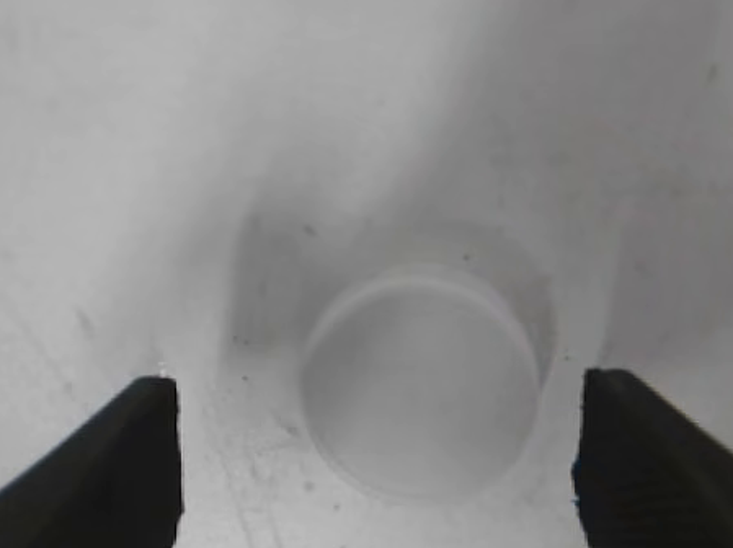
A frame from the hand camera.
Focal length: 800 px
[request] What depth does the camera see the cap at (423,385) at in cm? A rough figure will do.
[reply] 14 centimetres
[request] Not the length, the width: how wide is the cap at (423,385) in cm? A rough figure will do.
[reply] 4 centimetres
